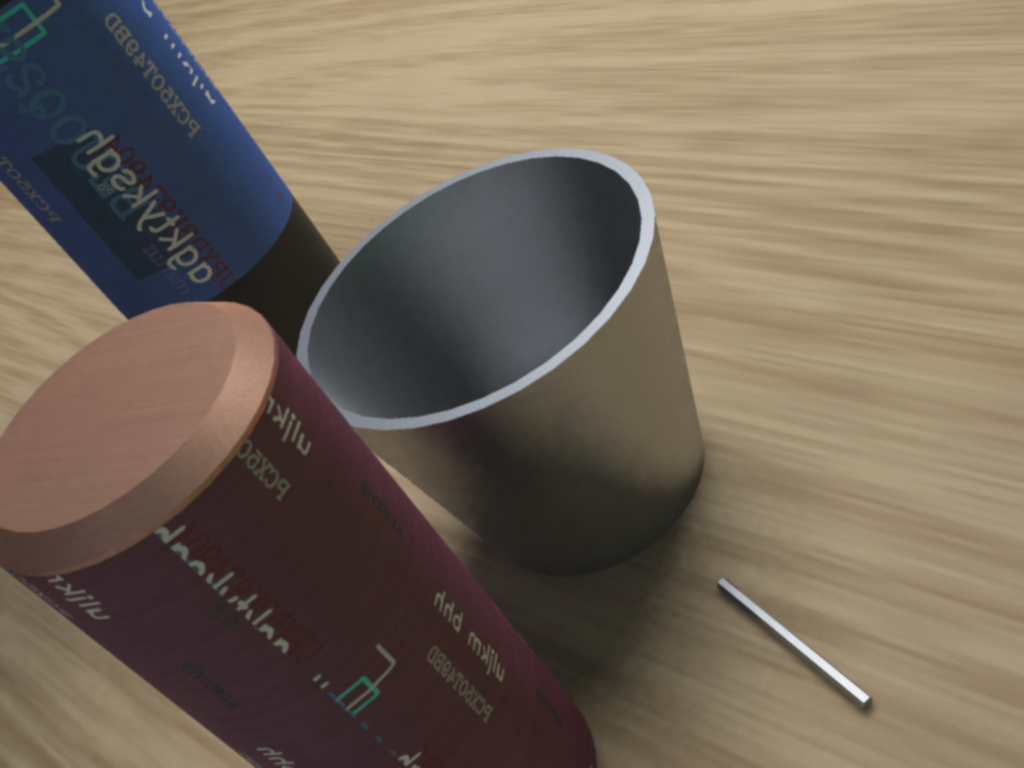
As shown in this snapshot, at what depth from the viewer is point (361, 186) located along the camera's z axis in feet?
1.574

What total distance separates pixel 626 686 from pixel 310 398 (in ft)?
0.398

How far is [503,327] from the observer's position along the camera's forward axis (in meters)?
0.310

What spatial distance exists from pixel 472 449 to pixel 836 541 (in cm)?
8.9

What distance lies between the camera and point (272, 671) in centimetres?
17.1

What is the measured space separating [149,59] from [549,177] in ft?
0.481

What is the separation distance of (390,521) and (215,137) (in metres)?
0.226

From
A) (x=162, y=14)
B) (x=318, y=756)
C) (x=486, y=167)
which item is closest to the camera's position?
(x=318, y=756)

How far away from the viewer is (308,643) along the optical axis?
0.171 meters

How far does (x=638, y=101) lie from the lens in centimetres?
42.8

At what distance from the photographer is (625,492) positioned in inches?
10.23

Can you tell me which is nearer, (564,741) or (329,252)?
(564,741)

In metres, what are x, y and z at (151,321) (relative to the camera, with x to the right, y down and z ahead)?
(-0.058, -0.010, 0.181)

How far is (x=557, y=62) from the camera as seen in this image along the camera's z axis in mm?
479

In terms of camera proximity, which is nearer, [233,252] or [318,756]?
[318,756]

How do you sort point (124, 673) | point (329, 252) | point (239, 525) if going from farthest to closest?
point (329, 252)
point (124, 673)
point (239, 525)

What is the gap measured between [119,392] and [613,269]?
150mm

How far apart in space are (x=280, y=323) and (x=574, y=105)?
0.148m

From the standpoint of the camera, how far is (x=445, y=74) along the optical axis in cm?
51.9

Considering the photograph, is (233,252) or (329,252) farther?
(329,252)

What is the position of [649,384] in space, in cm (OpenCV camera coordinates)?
(3.0, 0.0, 24.7)

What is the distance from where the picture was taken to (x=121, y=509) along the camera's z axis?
15.0cm

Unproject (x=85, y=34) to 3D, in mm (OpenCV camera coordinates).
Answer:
(-126, -103, 329)
